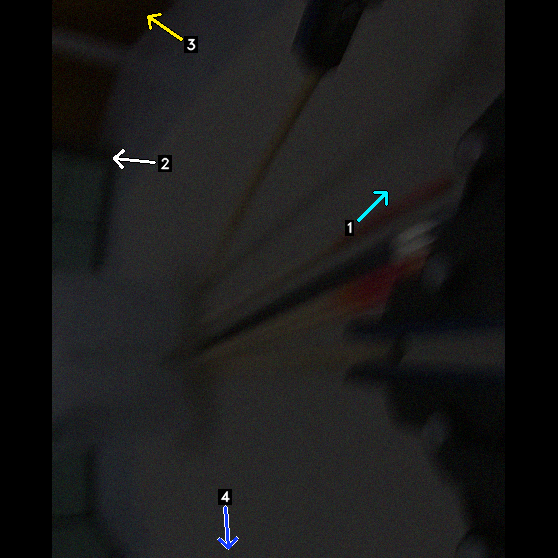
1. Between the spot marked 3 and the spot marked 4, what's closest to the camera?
The spot marked 4
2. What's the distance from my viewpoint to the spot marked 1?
0.22 m
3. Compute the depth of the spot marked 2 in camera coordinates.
2.07 m
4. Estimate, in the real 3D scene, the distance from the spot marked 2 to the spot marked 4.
2.20 m
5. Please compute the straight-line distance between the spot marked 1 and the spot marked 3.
2.81 m
